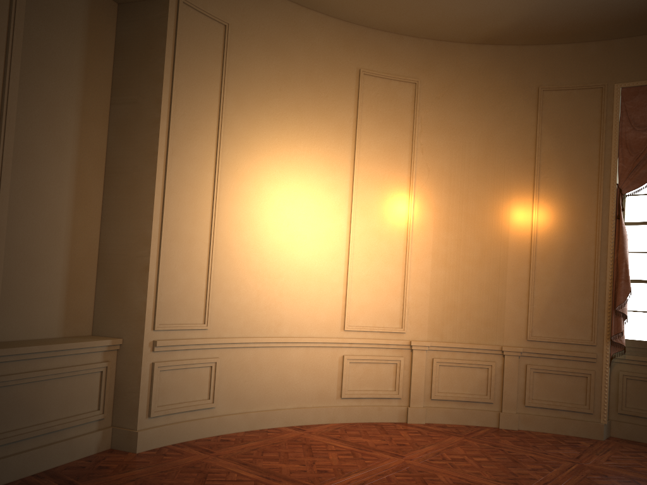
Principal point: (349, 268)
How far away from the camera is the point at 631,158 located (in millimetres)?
5863

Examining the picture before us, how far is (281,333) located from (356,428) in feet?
4.05

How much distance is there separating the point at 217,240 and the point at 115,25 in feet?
6.62

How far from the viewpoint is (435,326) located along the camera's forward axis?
6.18 meters

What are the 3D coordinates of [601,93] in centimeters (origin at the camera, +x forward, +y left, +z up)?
(604, -272, 188)

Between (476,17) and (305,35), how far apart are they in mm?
1758

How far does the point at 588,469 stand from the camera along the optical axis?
4.75 m

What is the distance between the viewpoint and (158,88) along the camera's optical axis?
4.61m

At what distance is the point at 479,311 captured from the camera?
6203mm

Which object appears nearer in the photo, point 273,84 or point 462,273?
point 273,84

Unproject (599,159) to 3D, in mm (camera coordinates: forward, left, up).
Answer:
(6010, -2681, 1169)

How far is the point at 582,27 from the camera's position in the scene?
5.81m

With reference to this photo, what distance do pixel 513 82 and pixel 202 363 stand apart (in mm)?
4501

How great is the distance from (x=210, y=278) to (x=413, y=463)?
237 cm

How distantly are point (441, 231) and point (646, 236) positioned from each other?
2152 millimetres

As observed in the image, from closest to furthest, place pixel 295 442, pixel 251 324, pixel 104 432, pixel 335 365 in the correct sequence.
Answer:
pixel 104 432
pixel 295 442
pixel 251 324
pixel 335 365

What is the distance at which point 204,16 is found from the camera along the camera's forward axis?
4943mm

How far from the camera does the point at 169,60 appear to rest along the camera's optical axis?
4644 millimetres

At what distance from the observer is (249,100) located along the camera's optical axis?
5.34 metres

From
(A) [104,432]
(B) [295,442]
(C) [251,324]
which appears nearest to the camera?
(A) [104,432]

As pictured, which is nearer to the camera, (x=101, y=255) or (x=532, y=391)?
(x=101, y=255)

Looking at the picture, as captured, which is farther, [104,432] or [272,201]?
[272,201]

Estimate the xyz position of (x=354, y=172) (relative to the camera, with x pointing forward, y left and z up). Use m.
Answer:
(5.98, -0.05, 1.02)
